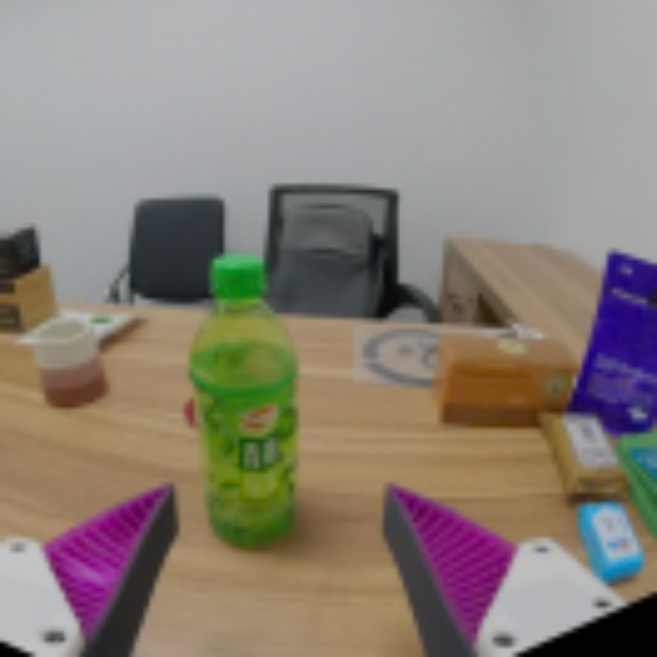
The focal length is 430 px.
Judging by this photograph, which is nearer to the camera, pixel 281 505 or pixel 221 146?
pixel 281 505

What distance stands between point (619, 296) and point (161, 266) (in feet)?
4.804

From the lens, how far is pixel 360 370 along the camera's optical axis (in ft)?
1.787

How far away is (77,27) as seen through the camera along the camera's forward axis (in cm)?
133.9

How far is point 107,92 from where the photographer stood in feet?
4.833

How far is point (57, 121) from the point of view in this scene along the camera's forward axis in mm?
1521

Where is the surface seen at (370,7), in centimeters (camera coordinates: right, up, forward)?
(20.3, 121.6, 131.8)

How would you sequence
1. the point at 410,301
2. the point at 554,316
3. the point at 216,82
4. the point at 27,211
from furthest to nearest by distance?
the point at 27,211 → the point at 216,82 → the point at 410,301 → the point at 554,316

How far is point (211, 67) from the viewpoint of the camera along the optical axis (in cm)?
143.7

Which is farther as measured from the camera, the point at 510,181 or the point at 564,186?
the point at 510,181

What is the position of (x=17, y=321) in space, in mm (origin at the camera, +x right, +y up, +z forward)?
(-494, 10, 567)

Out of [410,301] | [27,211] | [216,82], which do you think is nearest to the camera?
[410,301]

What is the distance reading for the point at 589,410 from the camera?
428 mm

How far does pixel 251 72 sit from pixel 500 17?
1.042m

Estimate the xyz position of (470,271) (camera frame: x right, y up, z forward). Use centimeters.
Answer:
(37.2, 14.6, 108.6)

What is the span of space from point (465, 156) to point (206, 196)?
99.7cm

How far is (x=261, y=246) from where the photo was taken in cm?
172.0

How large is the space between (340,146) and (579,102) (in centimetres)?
91.6

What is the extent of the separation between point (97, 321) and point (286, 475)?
1.743ft

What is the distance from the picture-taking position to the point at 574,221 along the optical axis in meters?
1.262

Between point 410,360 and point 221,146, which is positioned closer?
point 410,360

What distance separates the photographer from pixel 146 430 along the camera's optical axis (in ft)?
1.319

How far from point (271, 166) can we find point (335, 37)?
0.584 metres
